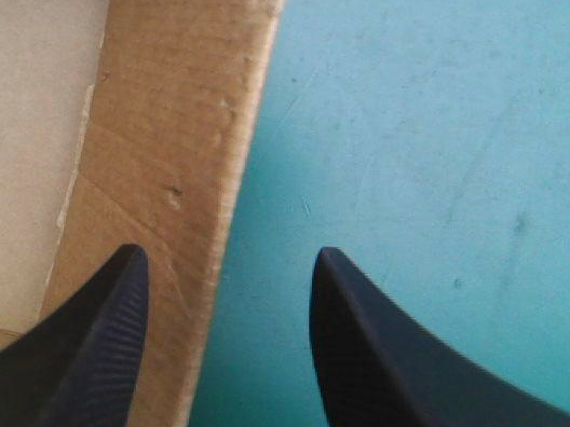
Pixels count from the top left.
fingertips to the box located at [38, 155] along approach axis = 0.11 meters
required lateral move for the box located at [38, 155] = left
